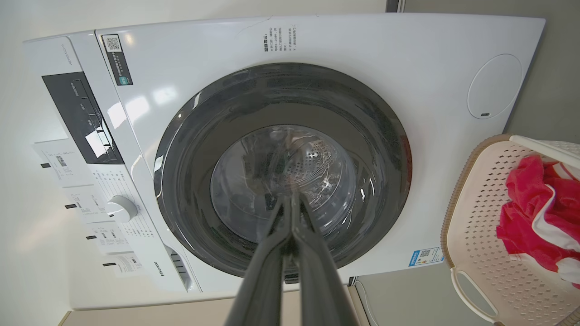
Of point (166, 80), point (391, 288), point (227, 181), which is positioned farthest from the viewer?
point (391, 288)

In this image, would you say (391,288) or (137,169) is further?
(391,288)

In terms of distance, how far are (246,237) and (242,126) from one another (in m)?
0.278

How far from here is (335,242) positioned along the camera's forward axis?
0.551m

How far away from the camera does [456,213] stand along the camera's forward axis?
0.464m

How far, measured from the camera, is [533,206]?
34.1 centimetres

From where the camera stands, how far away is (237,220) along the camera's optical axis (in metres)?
0.522

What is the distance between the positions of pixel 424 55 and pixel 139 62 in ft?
1.490

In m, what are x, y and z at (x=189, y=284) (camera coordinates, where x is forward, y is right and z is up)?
(0.647, -0.295, -0.305)

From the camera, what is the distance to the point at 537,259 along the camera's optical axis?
15.54 inches

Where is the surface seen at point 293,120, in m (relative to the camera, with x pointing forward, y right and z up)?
(0.387, 0.006, 0.103)

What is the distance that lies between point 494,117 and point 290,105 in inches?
16.20

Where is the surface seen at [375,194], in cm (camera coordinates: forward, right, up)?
(47.7, 18.3, -3.2)

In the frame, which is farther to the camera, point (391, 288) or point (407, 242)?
point (391, 288)

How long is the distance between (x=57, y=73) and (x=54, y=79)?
1.7 cm

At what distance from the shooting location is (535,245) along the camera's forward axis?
391 millimetres

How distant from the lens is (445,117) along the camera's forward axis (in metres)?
0.421

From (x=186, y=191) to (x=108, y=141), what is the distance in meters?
0.167

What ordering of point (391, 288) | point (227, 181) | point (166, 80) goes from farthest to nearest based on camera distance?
point (391, 288) > point (227, 181) > point (166, 80)

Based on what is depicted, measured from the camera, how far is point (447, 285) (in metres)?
0.661

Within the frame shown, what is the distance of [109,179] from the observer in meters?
0.450

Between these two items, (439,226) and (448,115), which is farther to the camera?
(439,226)

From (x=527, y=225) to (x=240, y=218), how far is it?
579mm
